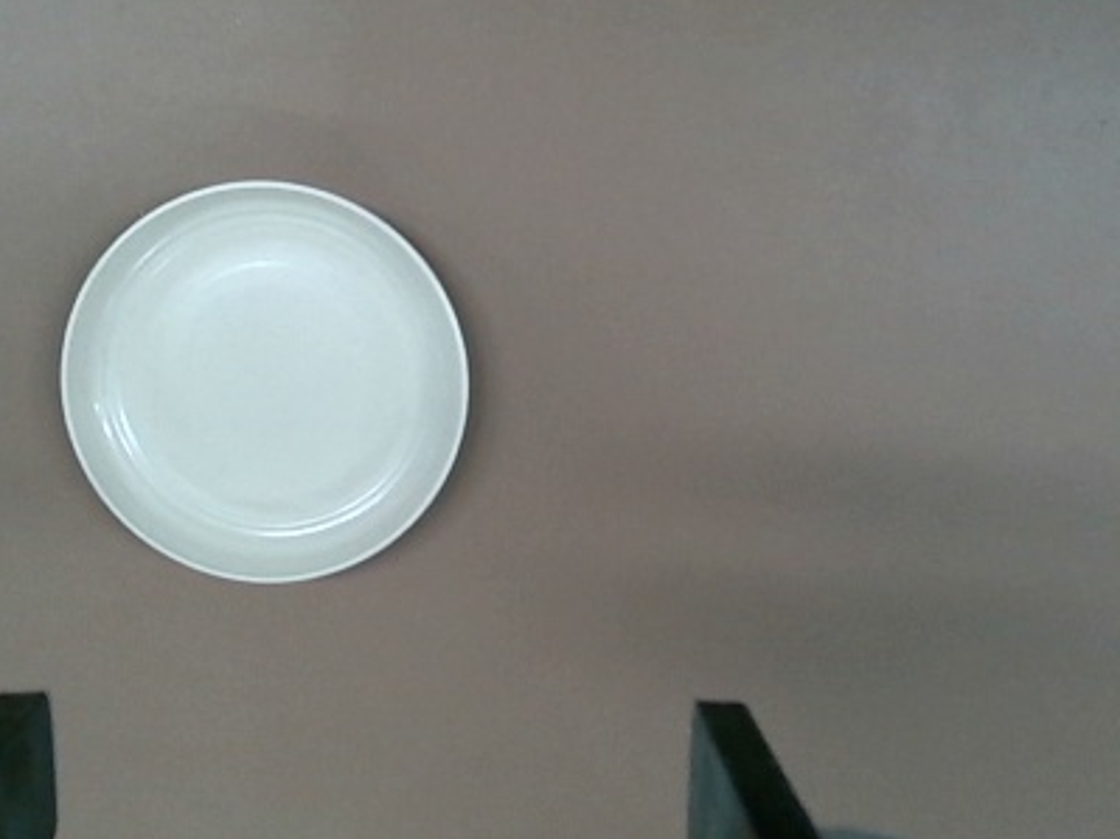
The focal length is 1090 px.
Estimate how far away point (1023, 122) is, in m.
0.534
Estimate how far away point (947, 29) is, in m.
0.529
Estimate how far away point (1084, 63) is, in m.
0.530
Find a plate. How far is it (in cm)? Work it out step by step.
Position in the image: (262, 366)
Endpoints: (63, 383), (467, 383)
Size in pixels = 467 − 63 = 404 px
Physical size ≈ 19.9 cm
Depth = focal length × physical size ÷ size in pixels = 1090 × 19.9 ÷ 404 = 53.7 cm
